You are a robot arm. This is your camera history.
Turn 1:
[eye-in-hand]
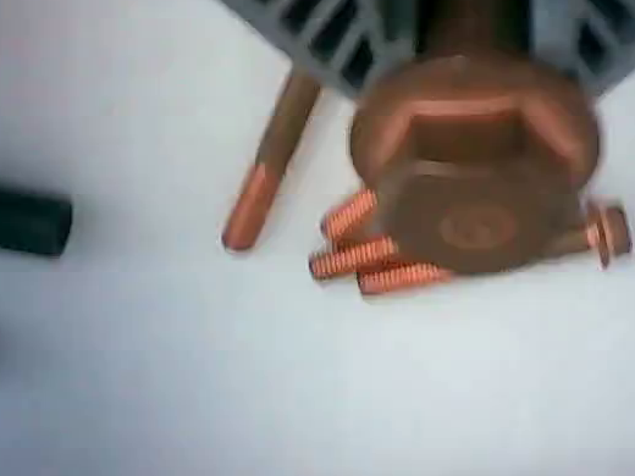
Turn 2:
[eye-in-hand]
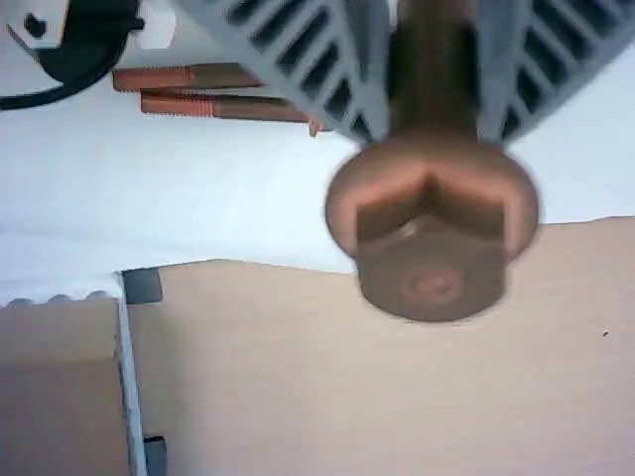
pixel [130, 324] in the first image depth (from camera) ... 30.1 cm
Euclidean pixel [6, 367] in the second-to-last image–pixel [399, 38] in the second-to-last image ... 29.9 cm
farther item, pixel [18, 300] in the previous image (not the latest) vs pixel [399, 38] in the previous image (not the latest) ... pixel [18, 300] in the previous image (not the latest)
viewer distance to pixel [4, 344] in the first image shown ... 29.7 cm
